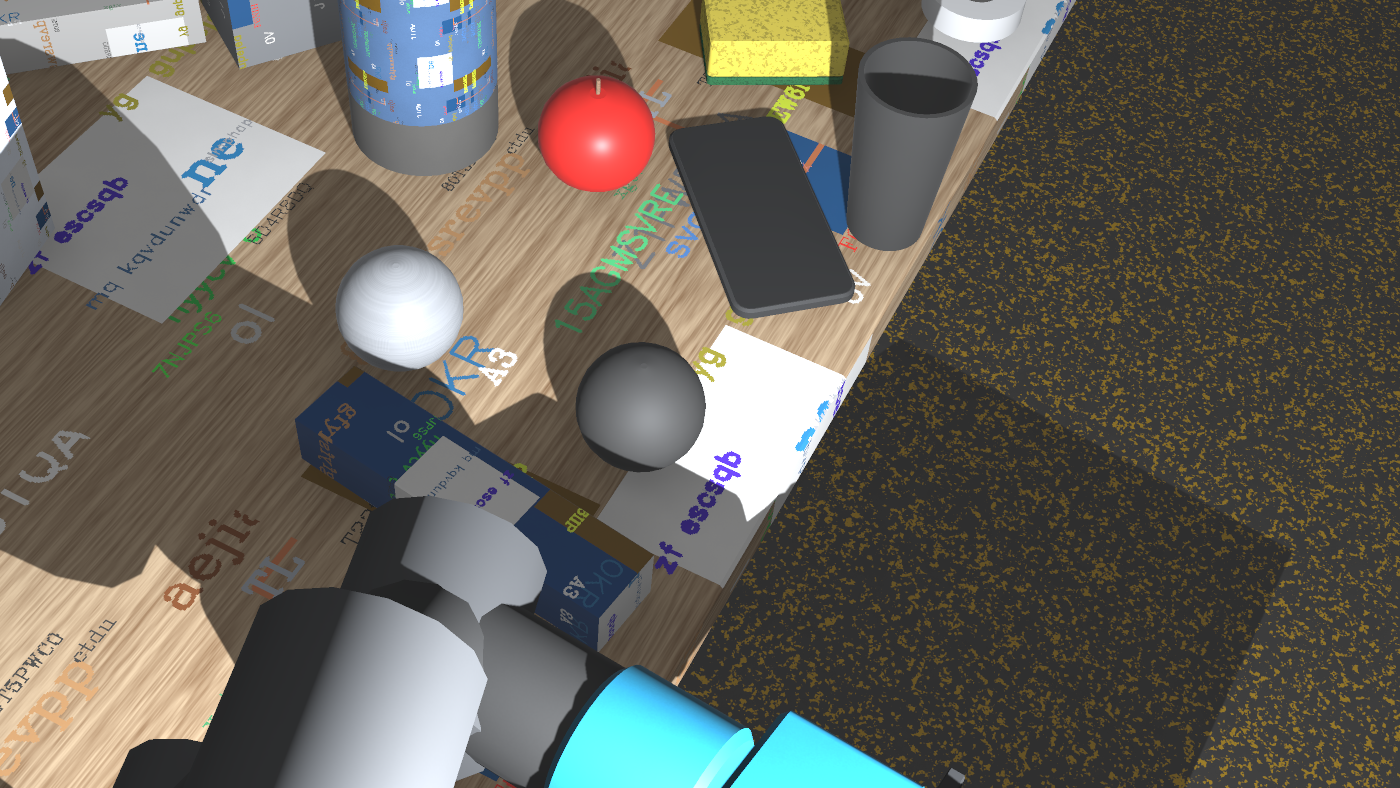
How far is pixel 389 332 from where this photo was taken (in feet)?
2.857

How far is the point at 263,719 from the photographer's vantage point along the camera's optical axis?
0.437m

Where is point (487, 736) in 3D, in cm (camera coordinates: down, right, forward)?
(11.2, -7.0, 55.9)

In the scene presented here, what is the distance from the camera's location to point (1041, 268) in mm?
1968

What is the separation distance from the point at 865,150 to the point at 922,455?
2.880ft

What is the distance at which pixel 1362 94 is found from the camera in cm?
220.3

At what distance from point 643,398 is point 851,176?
220mm

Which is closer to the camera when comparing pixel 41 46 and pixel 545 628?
pixel 545 628

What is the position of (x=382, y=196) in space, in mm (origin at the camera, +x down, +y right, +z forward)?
(-115, -186, 996)

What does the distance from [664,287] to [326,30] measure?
28.7cm

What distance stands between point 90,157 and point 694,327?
371 mm

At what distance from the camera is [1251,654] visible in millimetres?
1668

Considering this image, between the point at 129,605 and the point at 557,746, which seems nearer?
the point at 557,746

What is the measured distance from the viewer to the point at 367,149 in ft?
3.311

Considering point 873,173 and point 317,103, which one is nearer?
point 873,173

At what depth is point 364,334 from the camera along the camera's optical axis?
0.874 meters

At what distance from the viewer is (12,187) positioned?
90.5 cm
